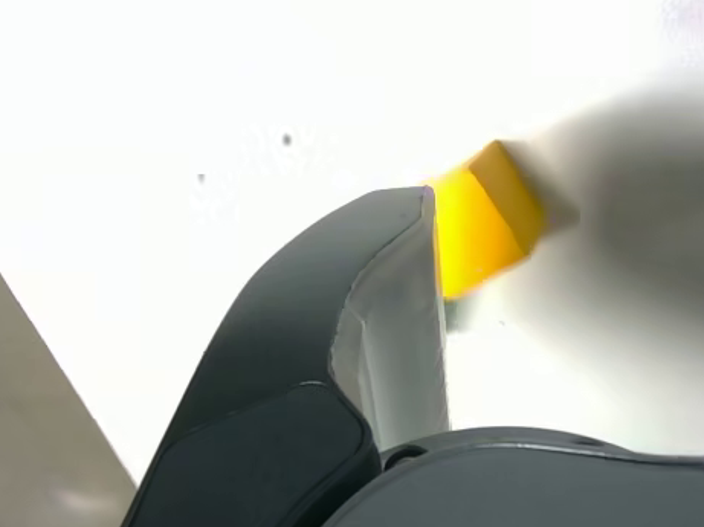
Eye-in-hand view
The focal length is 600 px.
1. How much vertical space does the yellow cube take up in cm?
4.1 cm.
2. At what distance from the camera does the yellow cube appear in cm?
21.5 cm.
